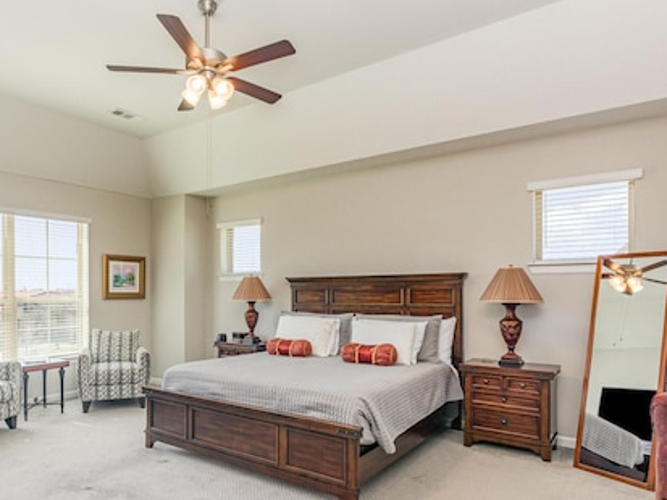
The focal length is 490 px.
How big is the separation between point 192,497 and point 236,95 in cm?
379

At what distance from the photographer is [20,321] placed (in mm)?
5465

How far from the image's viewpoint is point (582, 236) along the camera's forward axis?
4639 millimetres

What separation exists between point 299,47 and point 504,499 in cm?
370

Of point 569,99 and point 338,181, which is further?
point 338,181

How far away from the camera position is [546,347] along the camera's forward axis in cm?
469

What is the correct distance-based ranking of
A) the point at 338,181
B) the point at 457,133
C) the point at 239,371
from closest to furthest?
the point at 239,371 → the point at 457,133 → the point at 338,181

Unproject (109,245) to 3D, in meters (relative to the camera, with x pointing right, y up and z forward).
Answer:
(-3.09, 0.06, 6.39)

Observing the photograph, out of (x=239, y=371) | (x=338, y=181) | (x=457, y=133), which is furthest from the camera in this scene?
(x=338, y=181)

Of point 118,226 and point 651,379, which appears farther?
point 118,226

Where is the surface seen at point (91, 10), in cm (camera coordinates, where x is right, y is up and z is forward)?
(-176, 172, 346)

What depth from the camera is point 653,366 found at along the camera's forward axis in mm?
3964

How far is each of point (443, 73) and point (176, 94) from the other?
2598 mm

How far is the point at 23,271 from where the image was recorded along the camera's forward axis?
552 cm

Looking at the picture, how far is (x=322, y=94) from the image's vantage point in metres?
4.90

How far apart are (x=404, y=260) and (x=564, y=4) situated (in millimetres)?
2607

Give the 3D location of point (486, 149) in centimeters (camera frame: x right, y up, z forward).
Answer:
(143, 95, 504)

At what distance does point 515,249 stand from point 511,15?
1.99 metres

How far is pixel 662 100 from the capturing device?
3.96 m

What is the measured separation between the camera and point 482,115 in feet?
14.6

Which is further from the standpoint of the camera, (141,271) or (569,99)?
(141,271)

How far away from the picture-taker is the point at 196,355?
6.60m

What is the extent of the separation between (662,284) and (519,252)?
1.10 metres
